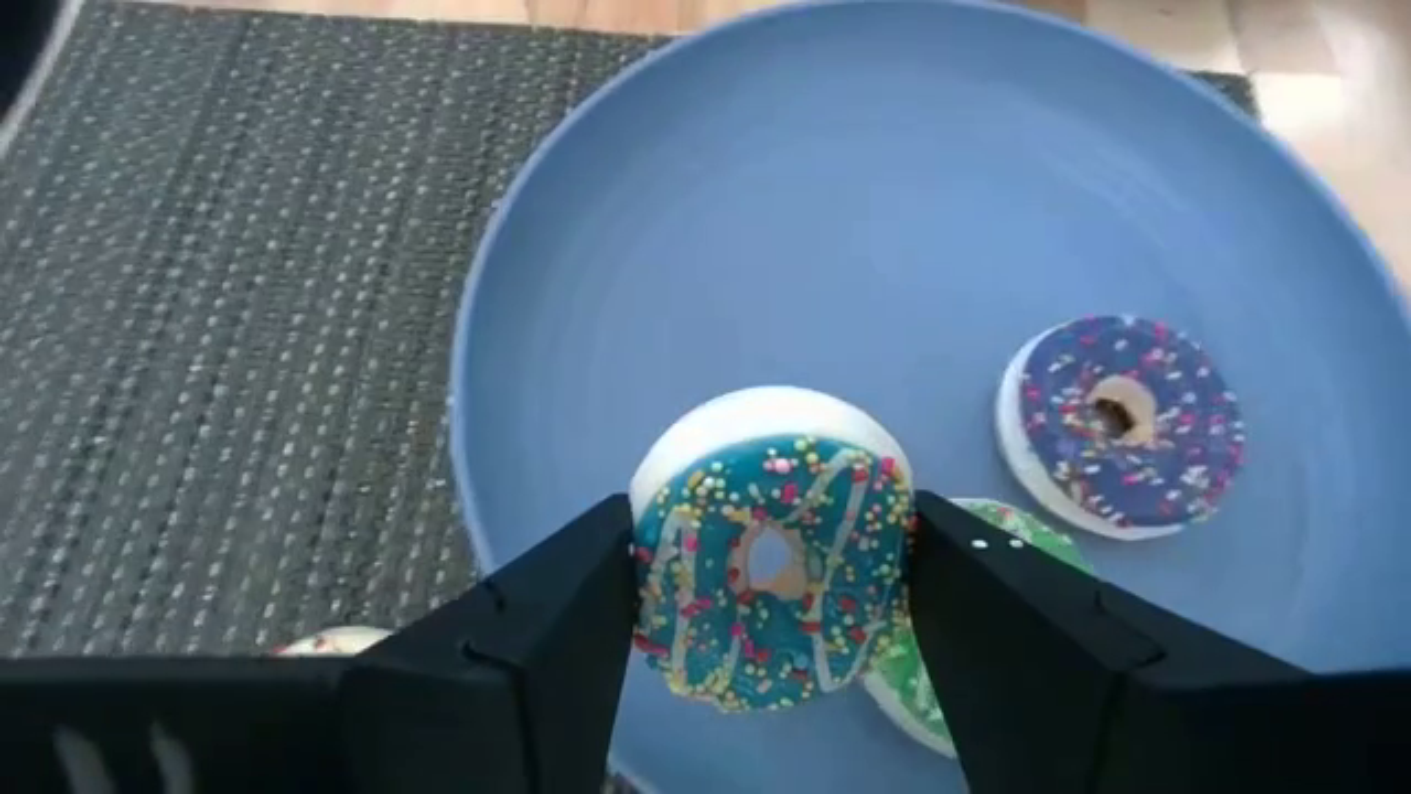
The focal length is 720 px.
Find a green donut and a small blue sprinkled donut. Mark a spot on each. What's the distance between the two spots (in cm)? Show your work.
Green donut: pixel (894, 682), depth ≈ 12.4 cm
Small blue sprinkled donut: pixel (1118, 426), depth ≈ 14.2 cm
Gap across the image ≈ 6.6 cm
Depth gap = 14.2 - 12.4 = 1.8 cm
Straight-line distance = sqrt(gap across the image^2 + depth gap^2) = sqrt(6.6^2 + 1.8^2) = 6.8 cm
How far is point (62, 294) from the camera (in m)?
0.169
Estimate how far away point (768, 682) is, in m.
0.100
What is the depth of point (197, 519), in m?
0.150
